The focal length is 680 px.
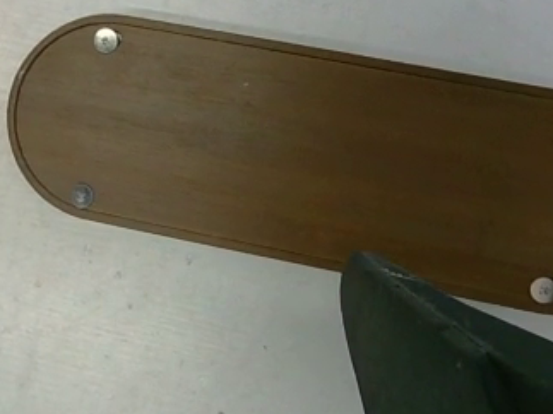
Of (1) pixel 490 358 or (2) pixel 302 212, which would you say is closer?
(1) pixel 490 358

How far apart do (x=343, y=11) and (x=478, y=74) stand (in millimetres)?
73

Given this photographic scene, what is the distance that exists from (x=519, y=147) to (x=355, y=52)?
8.8 cm

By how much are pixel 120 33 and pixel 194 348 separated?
0.535 feet

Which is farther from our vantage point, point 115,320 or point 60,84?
point 115,320

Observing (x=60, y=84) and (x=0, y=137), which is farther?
(x=0, y=137)

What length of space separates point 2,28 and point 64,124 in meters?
0.07

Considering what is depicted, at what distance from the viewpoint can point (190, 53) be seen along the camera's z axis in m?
0.32

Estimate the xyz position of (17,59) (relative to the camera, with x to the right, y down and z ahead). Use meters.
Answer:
(-0.136, -0.078, 0.338)

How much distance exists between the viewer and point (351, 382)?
0.35m

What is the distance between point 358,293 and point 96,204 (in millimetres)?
207

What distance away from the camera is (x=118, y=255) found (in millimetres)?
345

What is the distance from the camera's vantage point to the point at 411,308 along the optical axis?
112mm

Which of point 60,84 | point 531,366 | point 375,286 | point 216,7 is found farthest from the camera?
point 216,7

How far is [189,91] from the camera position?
1.036ft

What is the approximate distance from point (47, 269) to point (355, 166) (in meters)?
0.17

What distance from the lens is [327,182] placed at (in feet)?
1.05

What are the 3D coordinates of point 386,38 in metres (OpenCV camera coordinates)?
(0.053, -0.084, 0.343)

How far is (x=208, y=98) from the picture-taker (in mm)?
316

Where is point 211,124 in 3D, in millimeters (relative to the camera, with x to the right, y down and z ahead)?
(-31, -39, 317)

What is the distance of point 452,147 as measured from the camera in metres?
0.32

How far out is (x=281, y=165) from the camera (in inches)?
12.57

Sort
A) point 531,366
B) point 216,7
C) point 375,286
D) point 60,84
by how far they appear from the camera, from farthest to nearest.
point 216,7, point 60,84, point 375,286, point 531,366
